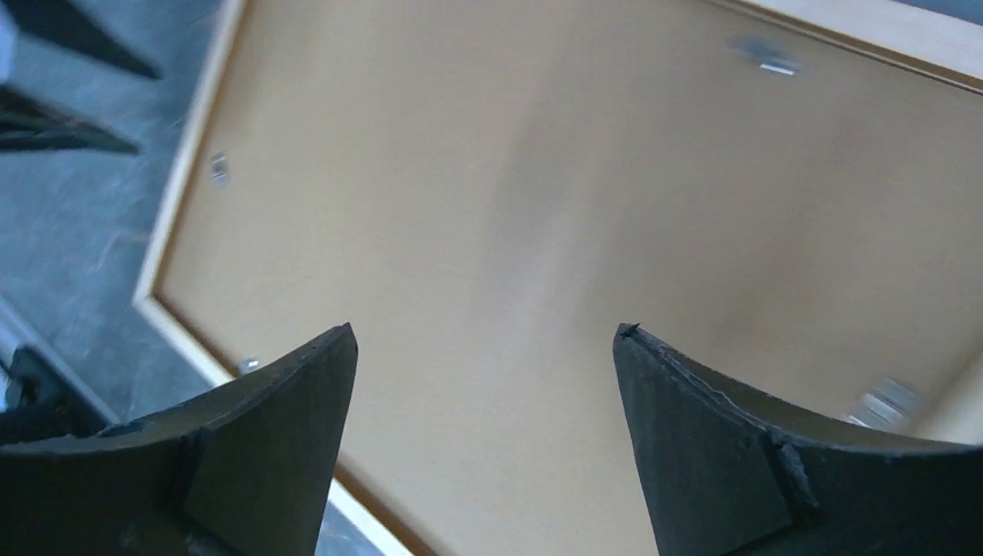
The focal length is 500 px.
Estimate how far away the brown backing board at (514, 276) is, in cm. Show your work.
Actual span ≈ 45.7 cm
Opposite edges: (143, 276), (938, 276)
Apparent span = 938 - 143 = 795 px
Depth = focal length · actual span / apparent span = 500 · 45.7 / 795 = 28.7 cm
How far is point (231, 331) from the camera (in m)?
0.34
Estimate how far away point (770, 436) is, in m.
0.07
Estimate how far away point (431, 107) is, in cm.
27.0
